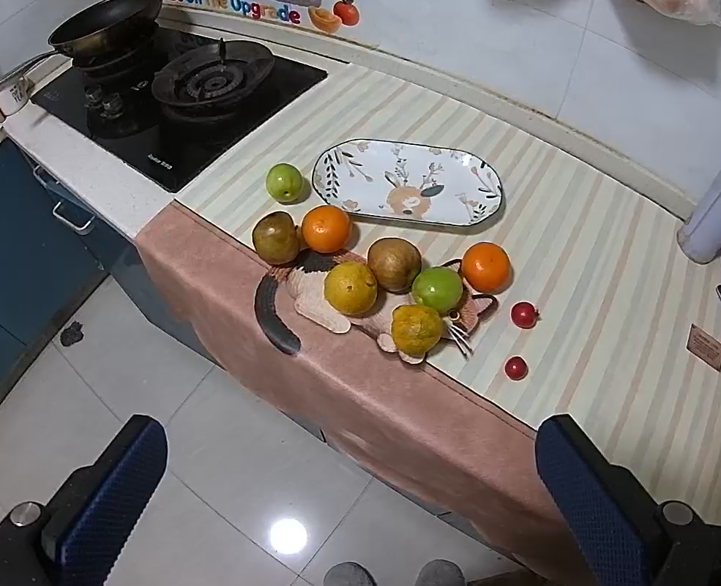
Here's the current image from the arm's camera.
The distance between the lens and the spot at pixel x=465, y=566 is 40.9in.
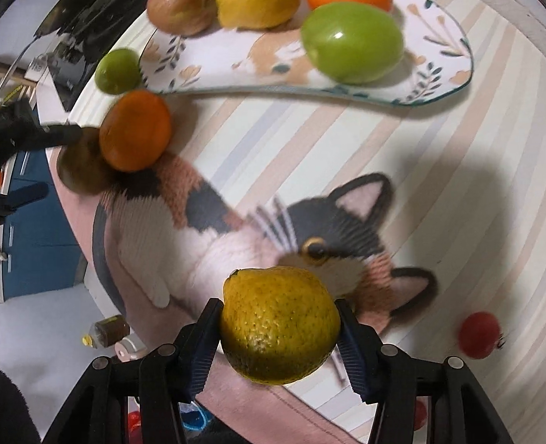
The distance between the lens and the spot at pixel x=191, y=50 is 6.7in.
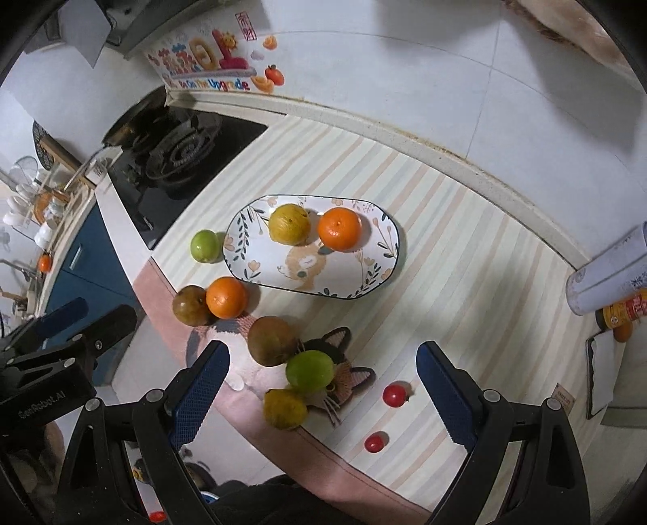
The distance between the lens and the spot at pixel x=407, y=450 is 10.4in.
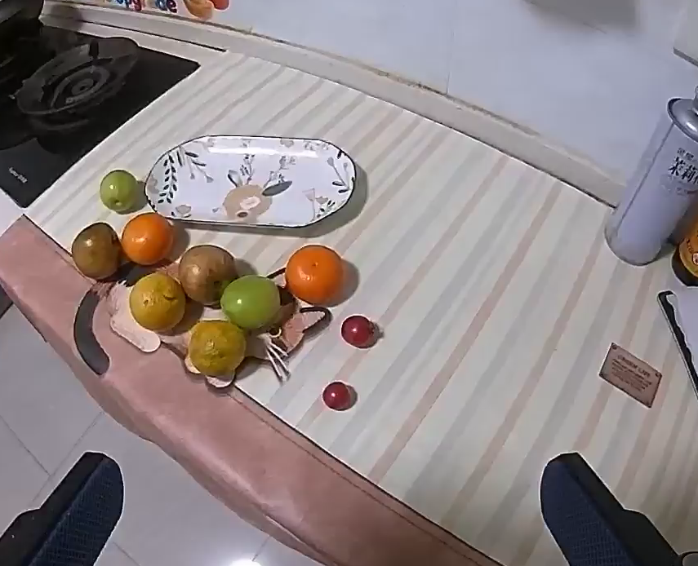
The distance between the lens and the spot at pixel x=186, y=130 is 28.4in.
